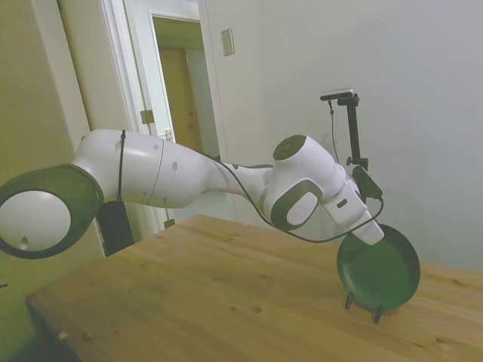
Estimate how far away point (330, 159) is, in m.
0.56
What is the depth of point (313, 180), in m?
0.54
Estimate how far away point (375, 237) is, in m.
0.57
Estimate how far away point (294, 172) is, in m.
0.53
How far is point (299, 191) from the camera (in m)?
0.52
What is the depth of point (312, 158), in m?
0.53
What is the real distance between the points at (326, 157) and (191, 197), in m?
0.26
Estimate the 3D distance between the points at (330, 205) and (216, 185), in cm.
22.7
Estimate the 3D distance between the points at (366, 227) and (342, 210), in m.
0.05
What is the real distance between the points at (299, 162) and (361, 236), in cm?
19.3
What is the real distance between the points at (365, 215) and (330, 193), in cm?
7.4
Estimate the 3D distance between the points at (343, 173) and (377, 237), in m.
0.14
